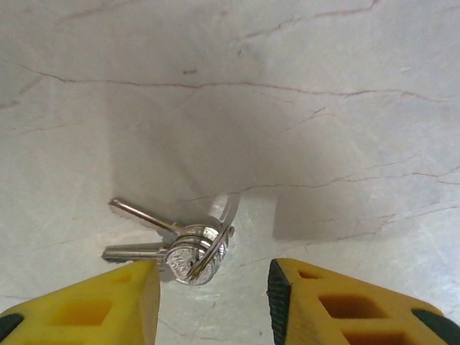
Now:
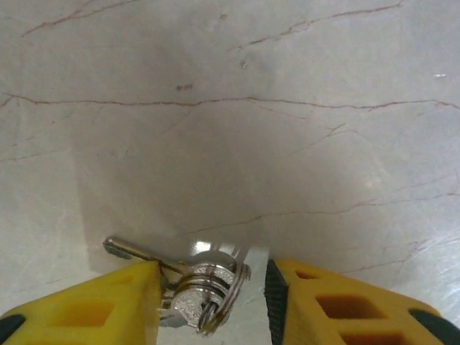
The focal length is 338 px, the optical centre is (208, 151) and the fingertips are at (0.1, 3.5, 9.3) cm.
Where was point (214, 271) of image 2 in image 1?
[204, 232]
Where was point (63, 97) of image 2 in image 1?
[86, 77]
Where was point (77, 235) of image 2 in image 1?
[91, 199]
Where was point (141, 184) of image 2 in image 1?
[148, 155]
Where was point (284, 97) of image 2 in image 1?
[273, 83]
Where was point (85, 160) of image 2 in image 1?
[102, 132]
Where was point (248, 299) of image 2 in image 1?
[238, 263]
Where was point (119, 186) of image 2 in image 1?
[130, 156]
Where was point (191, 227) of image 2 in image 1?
[191, 195]
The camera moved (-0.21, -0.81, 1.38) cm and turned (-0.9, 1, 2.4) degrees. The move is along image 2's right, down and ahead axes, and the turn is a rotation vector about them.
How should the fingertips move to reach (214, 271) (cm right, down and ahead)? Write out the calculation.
In image 1: (204, 232)
Lens distortion: small
Without the rotation = (204, 232) rotated by (0.9, -1, -2.4) degrees = (201, 227)
Shift in y = 227 - 271 = -44 px
Pixels from centre = 227 - 151 = 76 px
Depth = (focal length × move down - pixels from centre × move ahead) / shift = (338 × (-0.81) - 76 × 1.38) / (-44) = (-273.78 - 104.88) / (-44) = -378.66 / (-44) = 8.6 cm
Right of the camera = (x - centre x) × depth / focal length = (214 - 208) × 8.6 / 338 = 0.2 cm
Down from the camera = (y - centre y) × depth / focal length = (271 - 151) × 8.6 / 338 = 3.1 cm
From the fingertips = (right, down, depth) - fingertips = (0.2, 3.1, 8.6) - (0.1, 3.5, 9.3) = (0.1, -0.4, -0.7) cm
If I closed now, would that point be between the fingertips? yes
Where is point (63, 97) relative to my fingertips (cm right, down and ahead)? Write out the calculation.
In image 1: (86, 77)
Lens distortion: small
Without the rotation = (86, 77) rotated by (0.9, -1, -2.4) degrees = (76, 76)
Shift in y = 76 - 97 = -21 px
Pixels from centre = 76 - 151 = -75 px
Depth = (focal length × move down - pixels from centre × move ahead) / shift = (338 × (-0.81) - (-75) × 1.38) / (-21) = (-273.78 - (-103.5)) / (-21) = -170.28 / (-21) = 8.1 cm
Right of the camera = (x - centre x) × depth / focal length = (63 - 208) × 8.1 / 338 = -3.5 cm
Down from the camera = (y - centre y) × depth / focal length = (97 - 151) × 8.1 / 338 = -1.3 cm
From the fingertips = (right, down, depth) - fingertips = (-3.5, -1.3, 8.1) - (0.1, 3.5, 9.3) = (-3.6, -4.8, -1.2) cm
If I closed now, would that point be between the fingertips? no
